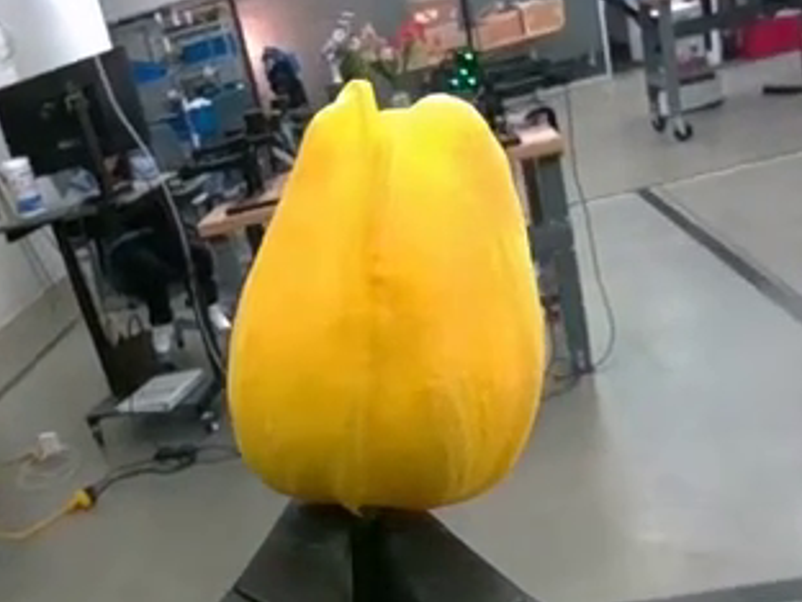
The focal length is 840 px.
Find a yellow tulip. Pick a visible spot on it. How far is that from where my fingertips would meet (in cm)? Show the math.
Where the fingertips would meet: at (365, 533), depth ≈ 11.0 cm
Yellow tulip: at (389, 333), depth ≈ 9.1 cm
Forward = object depth − fingertip depth = 9.1 − 11.0 = -1.9 cm
Right of the fingertips ≈ 0.1 cm
Down from the fingertips ≈ -2.5 cm
Straight-line distance = √(forward² + right² + down²) = √((-1.9)² + 0.1² + (-2.5)²) = 3.1 cm
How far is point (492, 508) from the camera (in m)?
2.31
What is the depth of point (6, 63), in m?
5.57
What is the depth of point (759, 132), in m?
4.87
